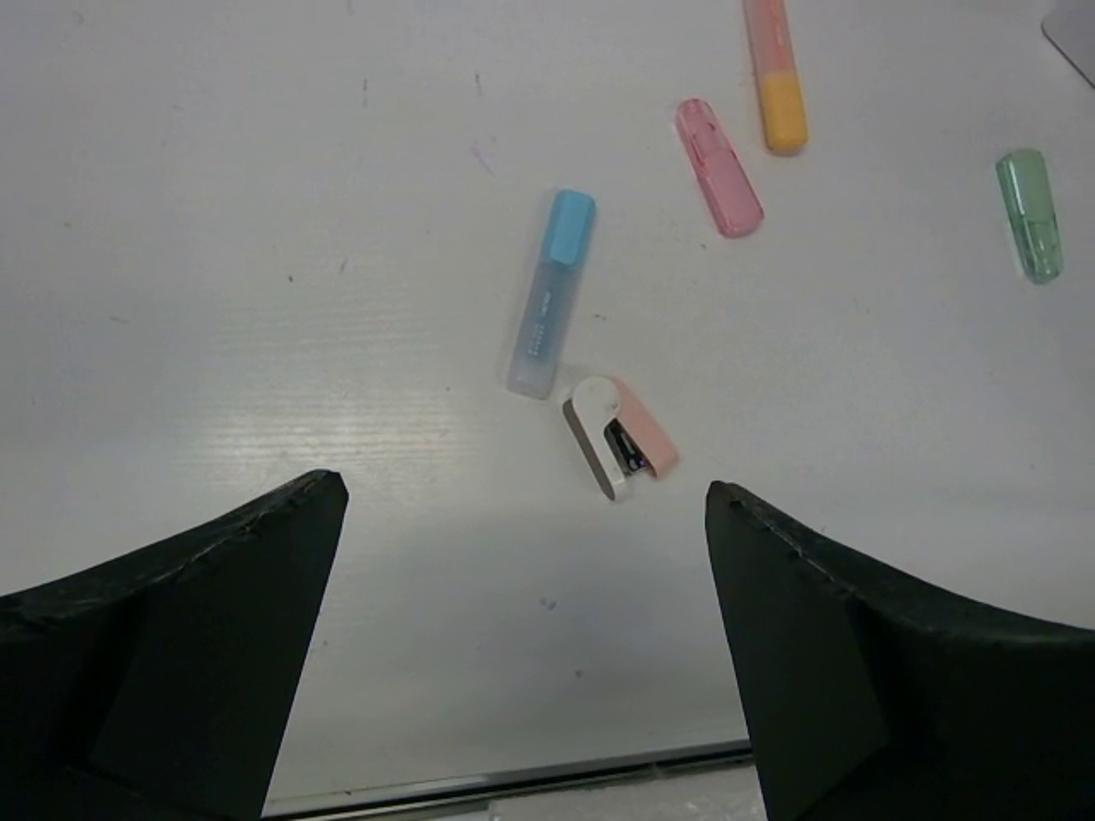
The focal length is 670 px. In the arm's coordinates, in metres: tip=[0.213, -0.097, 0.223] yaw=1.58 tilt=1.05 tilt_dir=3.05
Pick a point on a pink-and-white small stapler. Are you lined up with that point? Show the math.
Pink-and-white small stapler: pixel (621, 440)
Spot straight below the gripper: (468, 508)
Gap right in the picture ≈ 0.077 m
Gap up in the picture ≈ 0.035 m
Picture right, in the arm's axes = (cos(yaw), sin(yaw)) = (cos(1.58), sin(1.58)) = (-0.009, 1.000)
Picture up, in the arm's axes = (-sin(yaw), cos(yaw)) = (-1.000, -0.009)
Move = gap right × picture right + gap up × picture up = 0.077 × (-0.009, 1.000) + 0.035 × (-1.000, -0.009) = (-0.036, 0.077) m
New position = tip + move = (0.213, -0.097) + (-0.036, 0.077) = (0.177, -0.020) m
Length of the move = √((-0.036)² + 0.077²) = 0.085 m
Lined up (within 0.02 m)? 0.085 ≥ 0.02, so no
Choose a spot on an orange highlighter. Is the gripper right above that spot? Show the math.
Orange highlighter: pixel (789, 124)
Spot straight below the gripper: (468, 508)
Gap right in the picture ≈ 0.180 m
Gap up in the picture ≈ 0.225 m
Picture right, in the arm's axes = (cos(yaw), sin(yaw)) = (cos(1.58), sin(1.58)) = (-0.009, 1.000)
Picture up, in the arm's axes = (-sin(yaw), cos(yaw)) = (-1.000, -0.009)
Move = gap right × picture right + gap up × picture up = 0.180 × (-0.009, 1.000) + 0.225 × (-1.000, -0.009) = (-0.227, 0.178) m
New position = tip + move = (0.213, -0.097) + (-0.227, 0.178) = (-0.014, 0.081) m
Length of the move = √((-0.227)² + 0.178²) = 0.288 m
Lined up (within 0.02 m)? 0.288 ≥ 0.02, so no
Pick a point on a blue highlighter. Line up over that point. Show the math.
Blue highlighter: pixel (541, 334)
Spot straight below the gripper: (468, 508)
Gap right in the picture ≈ 0.036 m
Gap up in the picture ≈ 0.093 m
Picture right, in the arm's axes = (cos(yaw), sin(yaw)) = (cos(1.58), sin(1.58)) = (-0.009, 1.000)
Picture up, in the arm's axes = (-sin(yaw), cos(yaw)) = (-1.000, -0.009)
Move = gap right × picture right + gap up × picture up = 0.036 × (-0.009, 1.000) + 0.093 × (-1.000, -0.009) = (-0.093, 0.035) m
New position = tip + move = (0.213, -0.097) + (-0.093, 0.035) = (0.120, -0.062) m
Length of the move = √((-0.093)² + 0.035²) = 0.099 m
Lined up before the move (within 0.02 m)? 0.099 ≥ 0.02, so no
